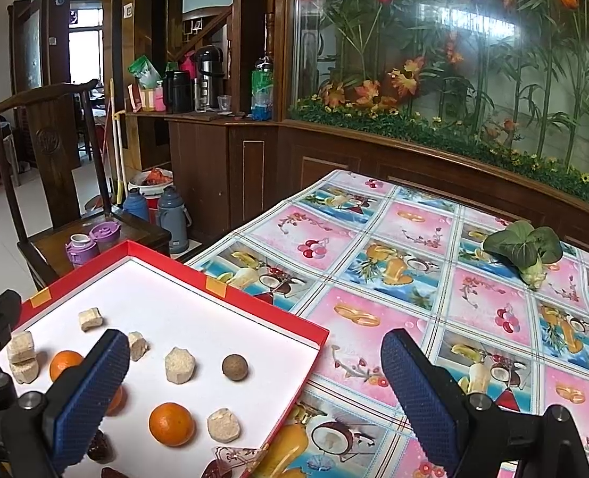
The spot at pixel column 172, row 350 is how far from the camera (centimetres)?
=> Its depth is about 24.8 centimetres.
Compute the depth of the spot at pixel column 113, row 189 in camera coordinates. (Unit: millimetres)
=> Looks like 2074 millimetres.
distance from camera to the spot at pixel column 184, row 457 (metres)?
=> About 0.186 metres.
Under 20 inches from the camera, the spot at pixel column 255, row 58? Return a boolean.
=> False
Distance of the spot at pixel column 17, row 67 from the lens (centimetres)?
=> 282.5 centimetres, roughly.
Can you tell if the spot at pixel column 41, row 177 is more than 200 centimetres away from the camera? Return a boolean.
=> False
